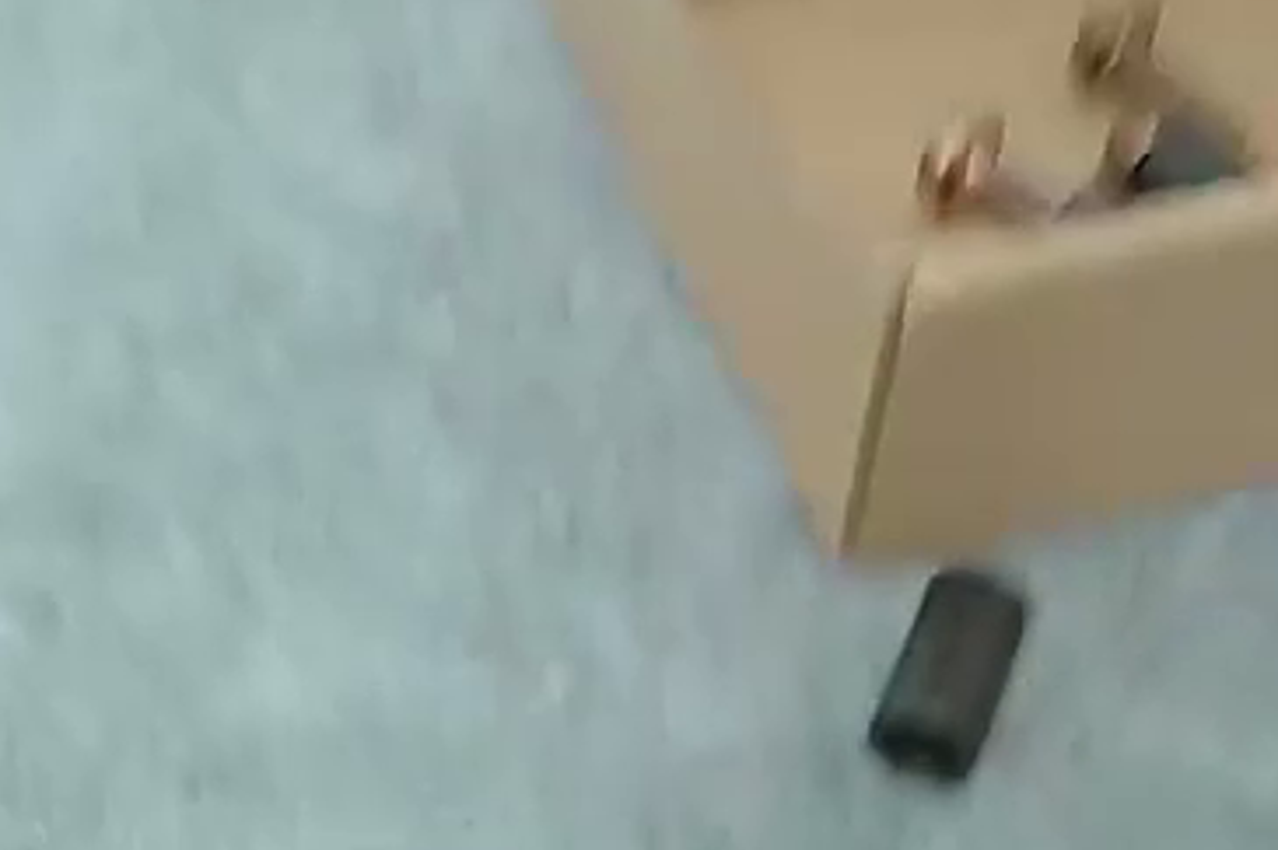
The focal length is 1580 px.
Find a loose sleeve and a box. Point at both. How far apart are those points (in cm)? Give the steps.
Loose sleeve: pixel (950, 666), depth ≈ 25.8 cm
Box: pixel (1206, 348), depth ≈ 26.2 cm
Gap in the image plane ≈ 6.8 cm
Depth gap = 26.2 - 25.8 = 0.4 cm
Distance = √(gap in the image plane² + depth gap²) = √(6.8² + 0.4²) = 6.8 cm
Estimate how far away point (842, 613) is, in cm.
28.3
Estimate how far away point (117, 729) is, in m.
0.267
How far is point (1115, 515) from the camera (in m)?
0.295
